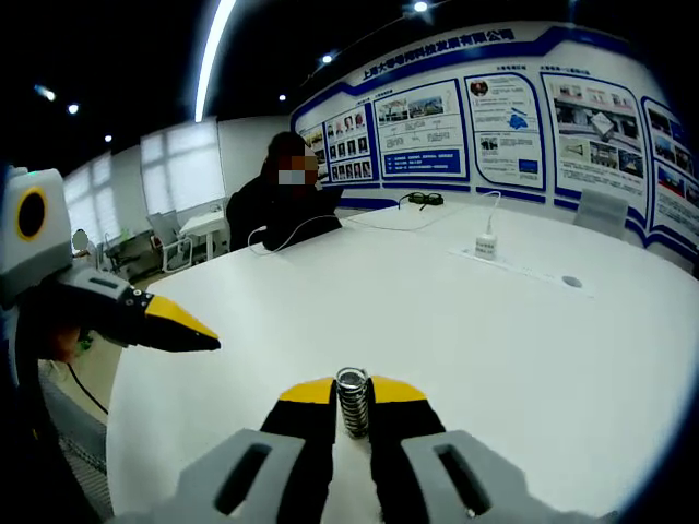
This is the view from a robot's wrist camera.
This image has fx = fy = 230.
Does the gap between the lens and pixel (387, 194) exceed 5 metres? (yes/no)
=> no
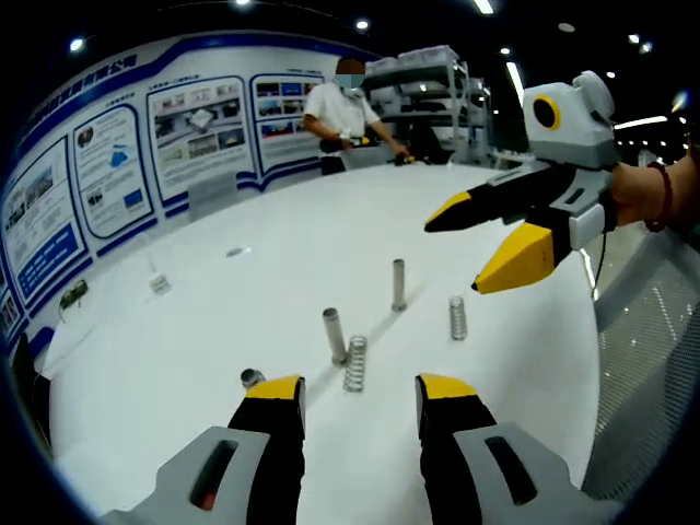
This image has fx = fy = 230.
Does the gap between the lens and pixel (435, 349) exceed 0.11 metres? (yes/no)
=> yes
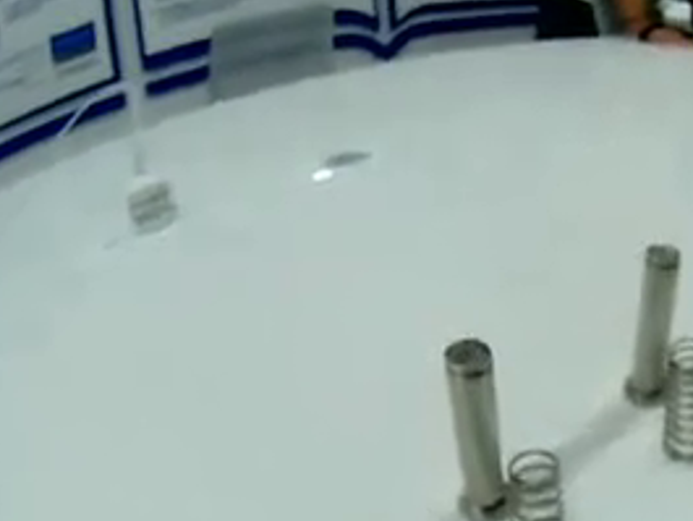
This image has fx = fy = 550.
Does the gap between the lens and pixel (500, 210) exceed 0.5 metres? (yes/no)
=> no
